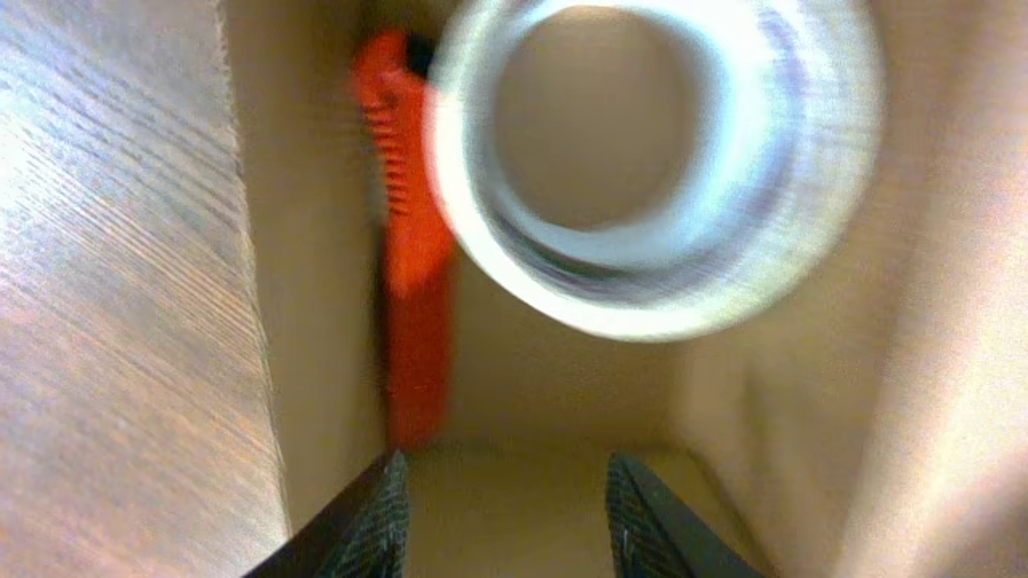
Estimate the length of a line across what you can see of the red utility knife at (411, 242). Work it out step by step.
Real size ≈ 15.6 cm
Opposite edges: (391, 30), (431, 438)
Apparent size = √((431 − 391)² + (438 − 30)²) = 410 px
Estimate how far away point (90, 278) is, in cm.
20.1
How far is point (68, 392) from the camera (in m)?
0.216
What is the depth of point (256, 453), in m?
0.225
